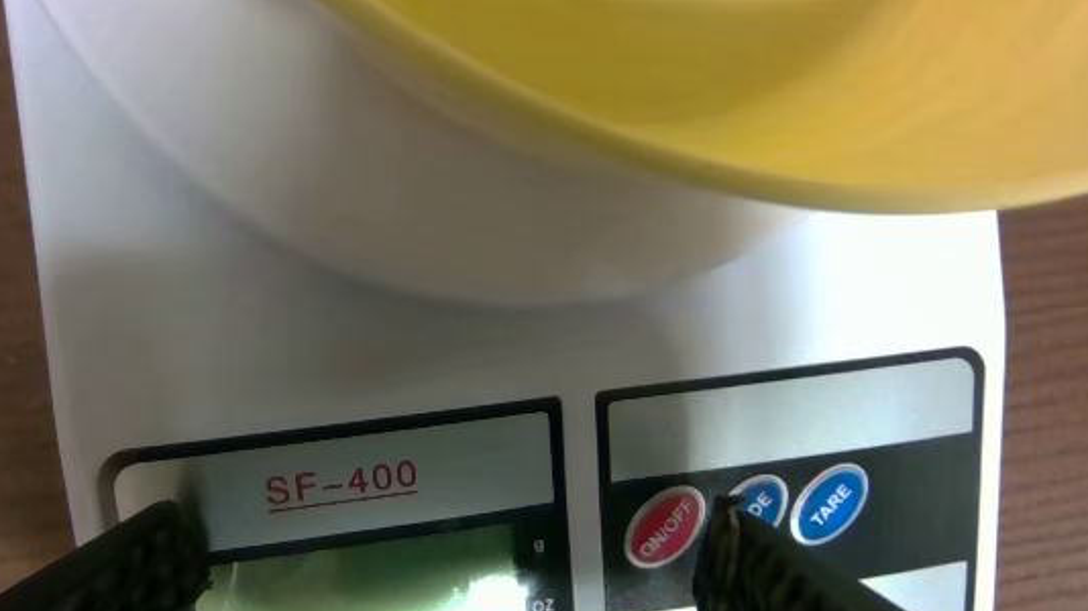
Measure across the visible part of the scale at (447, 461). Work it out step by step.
Actual size ≈ 15.1 cm
Opposite edges: (46, 314), (1003, 323)
Size in pixels = √((1003 - 46)² + (323 - 314)²) = 957 px
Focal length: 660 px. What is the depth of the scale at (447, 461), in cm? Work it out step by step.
Depth = focal length · actual size / size in pixels = 660 · 15.1 / 957 = 10.4 cm
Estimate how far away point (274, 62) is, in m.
0.082
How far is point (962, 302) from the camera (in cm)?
10.9
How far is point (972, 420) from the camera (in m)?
0.112
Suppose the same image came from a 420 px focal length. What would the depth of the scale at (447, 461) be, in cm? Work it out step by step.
Depth = focal length · actual size / size in pixels = 420 · 15.1 / 957 = 6.6 cm
